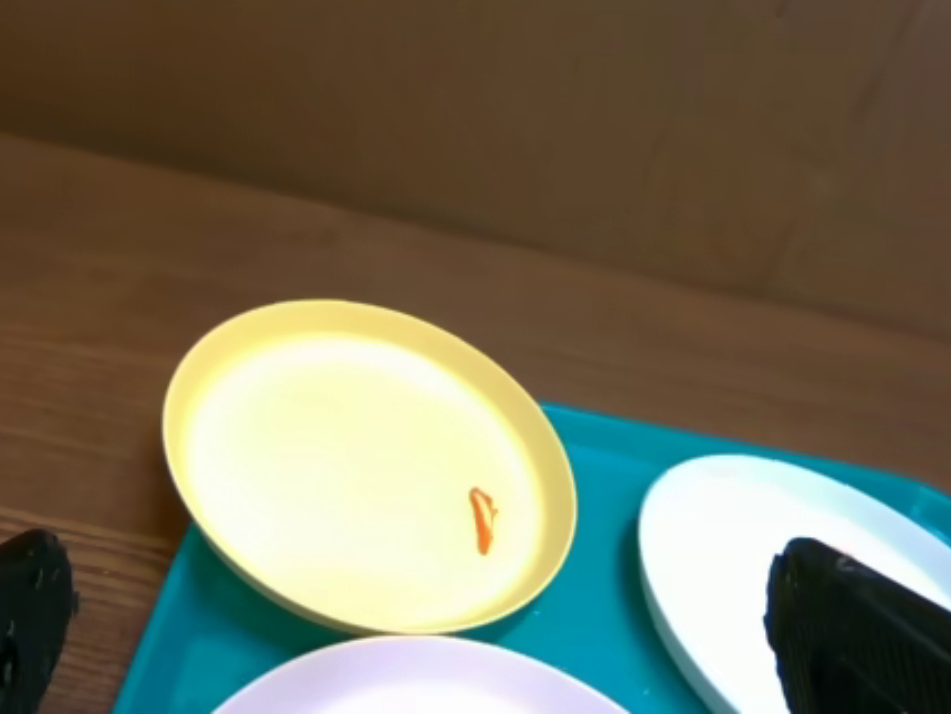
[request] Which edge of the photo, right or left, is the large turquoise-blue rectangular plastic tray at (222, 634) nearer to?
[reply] left
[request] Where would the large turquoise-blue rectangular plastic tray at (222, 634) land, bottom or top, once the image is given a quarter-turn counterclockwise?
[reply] bottom
